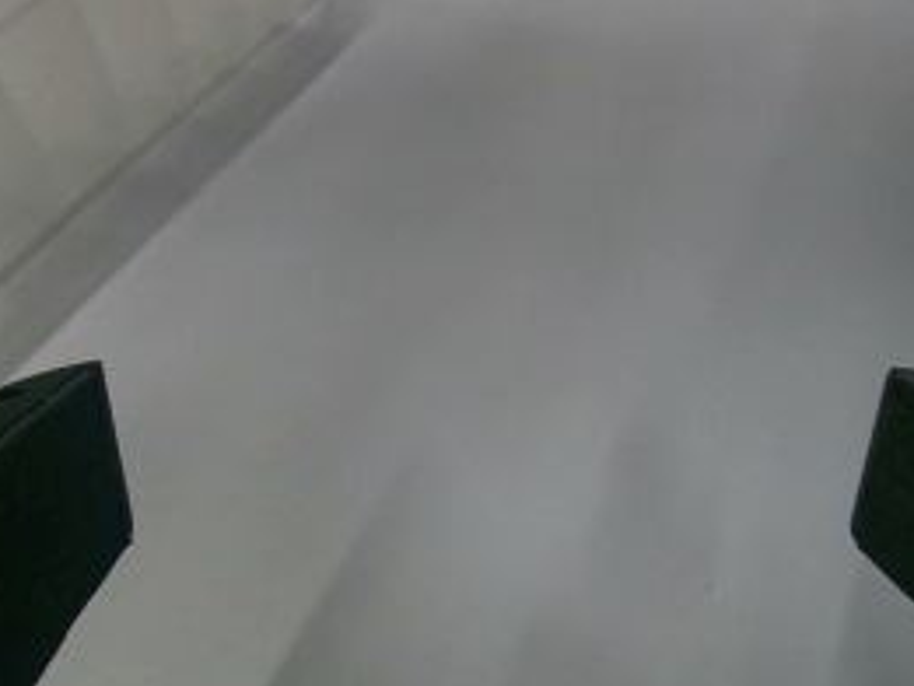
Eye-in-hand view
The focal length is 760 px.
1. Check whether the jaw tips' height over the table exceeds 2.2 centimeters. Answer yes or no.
yes
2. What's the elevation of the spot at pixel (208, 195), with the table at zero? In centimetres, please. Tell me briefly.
It's 0.0 centimeters up.
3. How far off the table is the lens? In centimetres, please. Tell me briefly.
The camera is at 13.1 centimeters.
